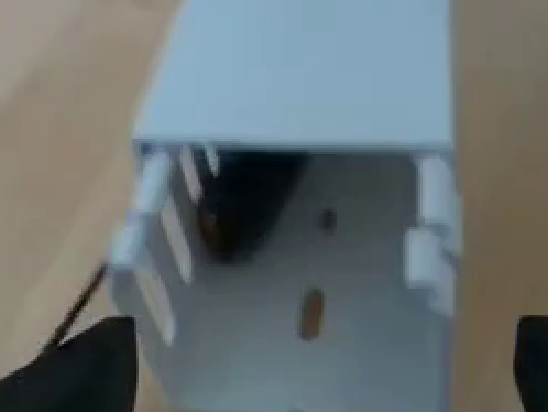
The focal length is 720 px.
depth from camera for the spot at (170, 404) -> The spot at (170, 404) sits about 5.4 in away.
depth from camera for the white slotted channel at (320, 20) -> The white slotted channel at (320, 20) sits about 5.2 in away.
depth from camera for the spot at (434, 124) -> The spot at (434, 124) sits about 4.4 in away.
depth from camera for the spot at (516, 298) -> The spot at (516, 298) sits about 5.7 in away.
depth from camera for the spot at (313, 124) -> The spot at (313, 124) sits about 4.5 in away.
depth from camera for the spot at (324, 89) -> The spot at (324, 89) sits about 4.7 in away.
